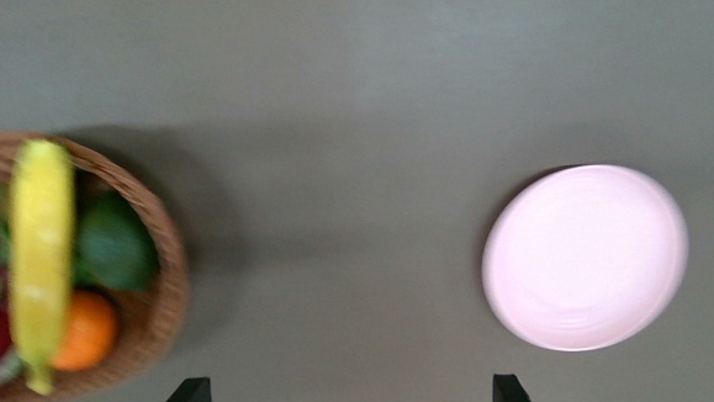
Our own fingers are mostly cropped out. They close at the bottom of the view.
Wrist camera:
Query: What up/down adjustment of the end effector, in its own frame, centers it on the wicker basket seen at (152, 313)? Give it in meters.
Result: Down 0.074m.
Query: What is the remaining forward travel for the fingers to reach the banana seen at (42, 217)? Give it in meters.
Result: 0.213m.
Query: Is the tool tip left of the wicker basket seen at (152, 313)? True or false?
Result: False.
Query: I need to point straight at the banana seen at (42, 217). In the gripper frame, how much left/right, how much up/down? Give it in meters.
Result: Left 0.255m, up 0.030m.
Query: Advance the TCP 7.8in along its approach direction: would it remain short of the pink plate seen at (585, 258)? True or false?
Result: True.
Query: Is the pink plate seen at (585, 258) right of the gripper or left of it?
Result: Right.
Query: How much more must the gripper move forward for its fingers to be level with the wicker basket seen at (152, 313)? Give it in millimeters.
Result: 290mm.
